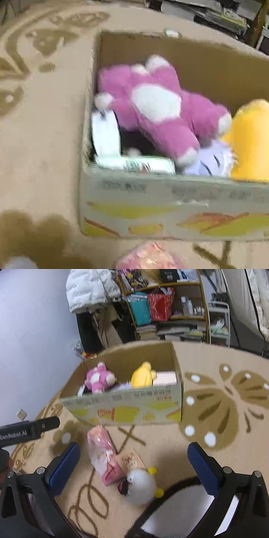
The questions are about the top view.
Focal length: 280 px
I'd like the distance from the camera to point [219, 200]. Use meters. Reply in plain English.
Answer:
Point [219, 200] has a depth from the camera of 0.175 m.
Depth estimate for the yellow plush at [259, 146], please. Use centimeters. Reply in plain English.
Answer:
The camera is separated from the yellow plush at [259, 146] by 24.4 cm.
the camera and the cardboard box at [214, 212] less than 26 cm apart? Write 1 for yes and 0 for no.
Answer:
1
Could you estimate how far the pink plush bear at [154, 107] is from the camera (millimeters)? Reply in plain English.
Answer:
The camera sees the pink plush bear at [154, 107] at a depth of 225 mm.
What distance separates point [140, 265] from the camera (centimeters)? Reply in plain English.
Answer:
The distance between the lens and point [140, 265] is 20.2 cm.
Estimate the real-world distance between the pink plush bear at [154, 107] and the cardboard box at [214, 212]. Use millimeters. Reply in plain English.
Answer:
The distance separating the pink plush bear at [154, 107] and the cardboard box at [214, 212] is roughly 92 mm.
